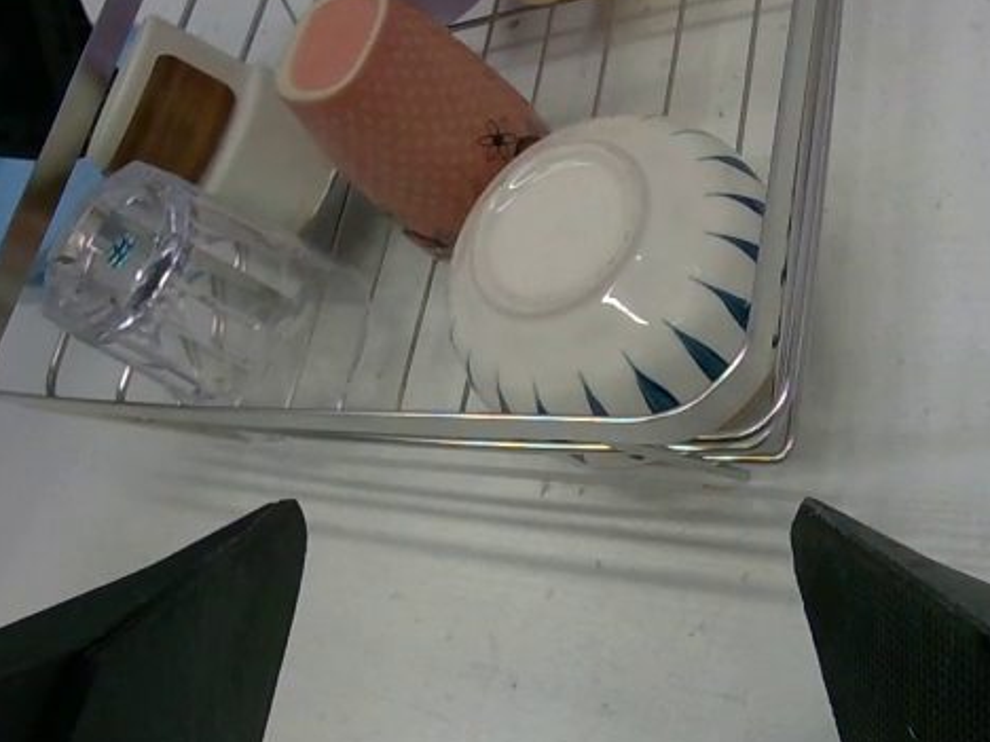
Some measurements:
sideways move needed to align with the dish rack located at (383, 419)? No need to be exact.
Left 39 mm
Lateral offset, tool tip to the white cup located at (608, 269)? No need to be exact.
Right 16 mm
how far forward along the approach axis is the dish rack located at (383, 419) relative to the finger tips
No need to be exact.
44 mm
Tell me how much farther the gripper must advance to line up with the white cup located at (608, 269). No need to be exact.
82 mm
